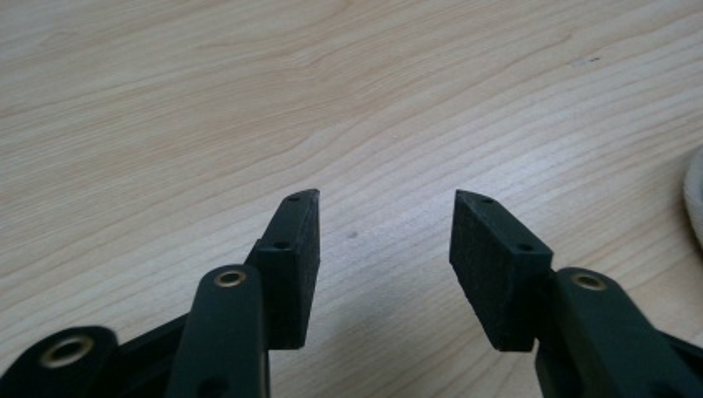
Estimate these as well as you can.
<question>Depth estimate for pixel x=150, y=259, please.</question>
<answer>About 5.8 in.</answer>
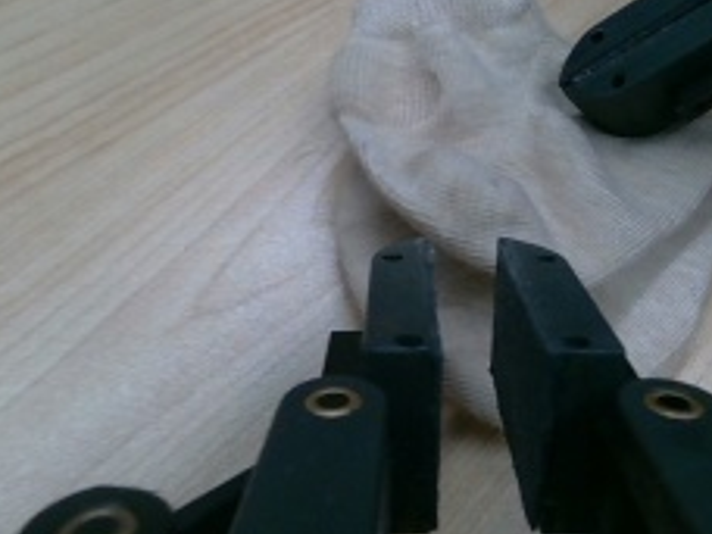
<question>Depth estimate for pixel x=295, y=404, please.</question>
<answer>About 2.8 in.</answer>
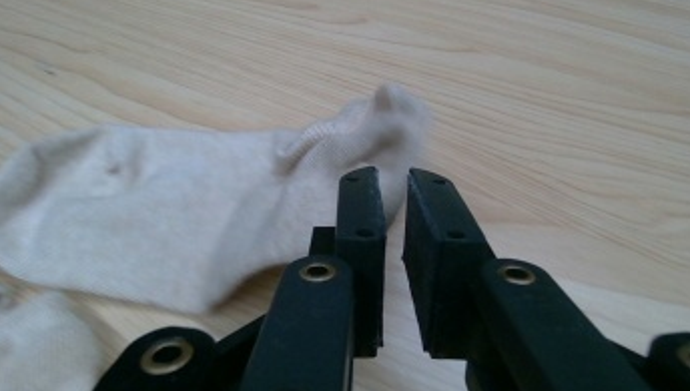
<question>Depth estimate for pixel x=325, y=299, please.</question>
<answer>About 2.5 in.</answer>
